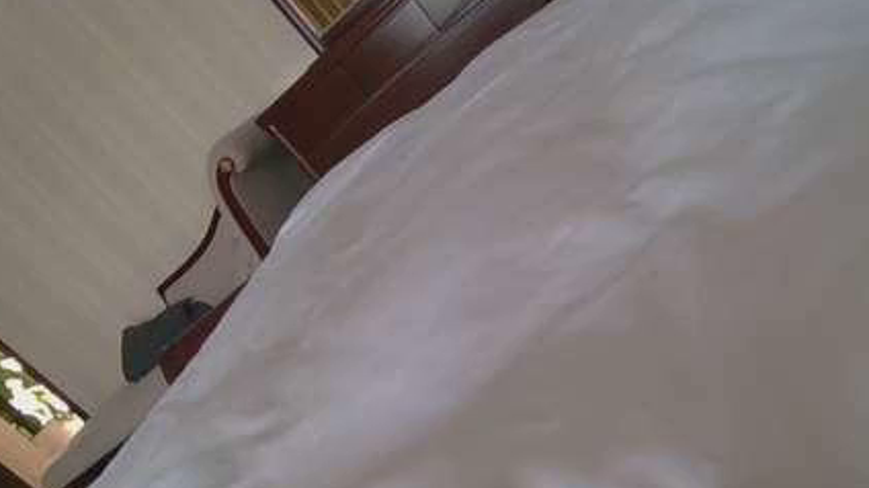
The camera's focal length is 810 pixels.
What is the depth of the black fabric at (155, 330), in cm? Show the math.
Real size: about 43.1 cm
Edges: (121, 365), (186, 299)
Apparent size = sqrt((186 - 121)^2 + (365 - 299)^2) = 93 px
Depth = focal length * real size / apparent size = 810 * 43.1 / 93 = 375.4 cm
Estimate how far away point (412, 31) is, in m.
2.848
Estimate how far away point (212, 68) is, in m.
3.413
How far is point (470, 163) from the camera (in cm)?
67.9
